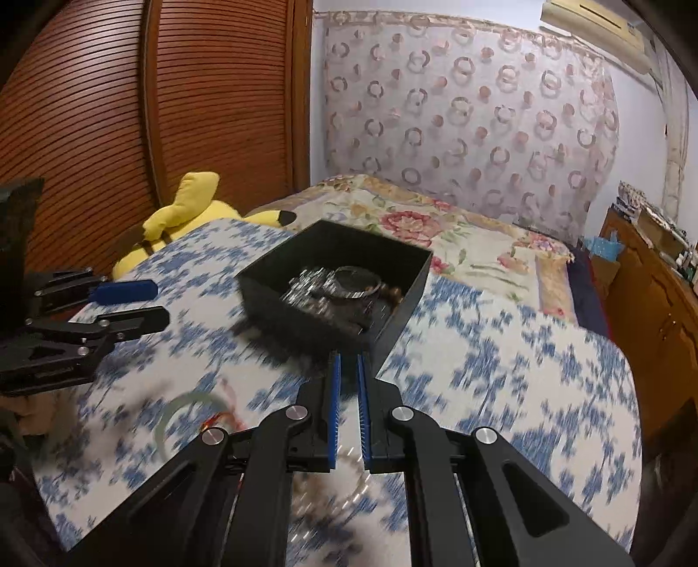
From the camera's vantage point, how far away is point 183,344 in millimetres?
218

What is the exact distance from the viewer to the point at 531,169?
55.51 inches

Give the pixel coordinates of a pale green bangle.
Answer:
[187, 413]

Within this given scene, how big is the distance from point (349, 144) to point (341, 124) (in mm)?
193

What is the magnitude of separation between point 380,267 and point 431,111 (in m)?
1.872

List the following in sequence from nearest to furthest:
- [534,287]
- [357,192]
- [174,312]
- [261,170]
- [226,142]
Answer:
[174,312] < [534,287] < [226,142] < [261,170] < [357,192]

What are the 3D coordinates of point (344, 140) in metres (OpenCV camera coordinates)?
(-0.023, -1.263, 1.948)

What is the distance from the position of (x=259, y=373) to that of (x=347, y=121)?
86.24 inches

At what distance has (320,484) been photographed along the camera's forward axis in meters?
0.136

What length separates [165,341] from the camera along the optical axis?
218 millimetres

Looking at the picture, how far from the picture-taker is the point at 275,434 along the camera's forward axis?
0.067 metres

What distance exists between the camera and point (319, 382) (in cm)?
9.7

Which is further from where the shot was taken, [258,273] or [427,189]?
[427,189]

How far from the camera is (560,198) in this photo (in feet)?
4.516

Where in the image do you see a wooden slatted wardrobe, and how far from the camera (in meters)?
(152, 109), 0.506 meters

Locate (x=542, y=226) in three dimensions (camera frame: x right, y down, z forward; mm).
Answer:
(1448, -503, 1564)

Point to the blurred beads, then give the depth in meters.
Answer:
(345,484), 0.138 meters

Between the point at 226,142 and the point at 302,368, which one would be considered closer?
the point at 302,368

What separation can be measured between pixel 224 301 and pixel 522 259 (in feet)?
3.441

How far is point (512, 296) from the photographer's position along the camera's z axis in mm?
718
